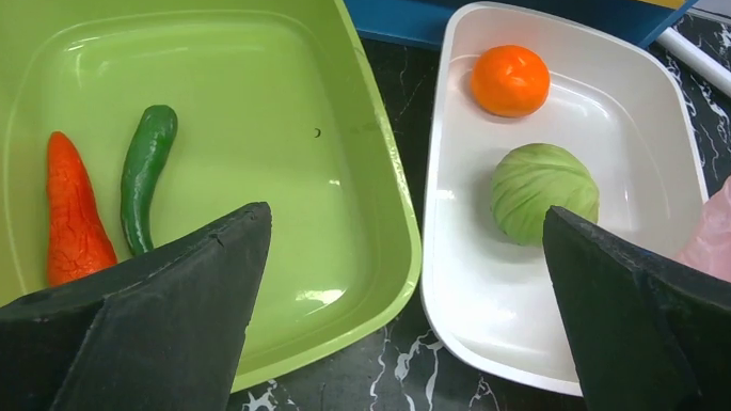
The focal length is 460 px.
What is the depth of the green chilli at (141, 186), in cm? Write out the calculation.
True span ~ 12.0 cm
Edge pixels: (129, 249), (159, 104)
Span in pixels = sqrt((159 - 129)**2 + (249 - 104)**2) = 148 px
Distance from the camera = focal length * true span / span in pixels = 460 * 12.0 / 148 = 37.3 cm
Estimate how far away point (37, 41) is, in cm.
37.5
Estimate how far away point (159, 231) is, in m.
0.368
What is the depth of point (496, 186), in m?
0.414
